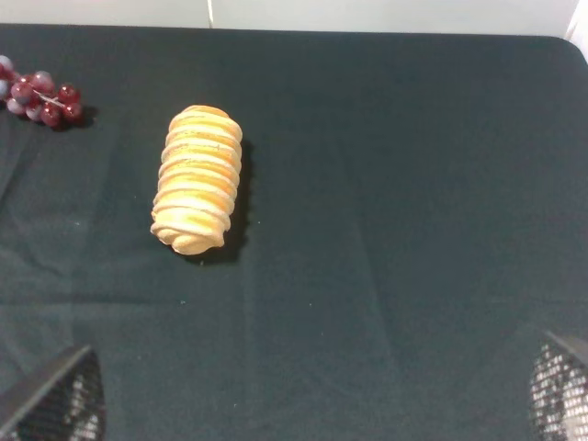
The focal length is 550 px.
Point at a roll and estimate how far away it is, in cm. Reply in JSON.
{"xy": [197, 179], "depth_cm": 42.6}
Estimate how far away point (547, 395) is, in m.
0.109
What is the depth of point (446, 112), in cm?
53.7
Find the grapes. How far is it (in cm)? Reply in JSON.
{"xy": [41, 96], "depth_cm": 49.9}
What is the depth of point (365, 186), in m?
0.472
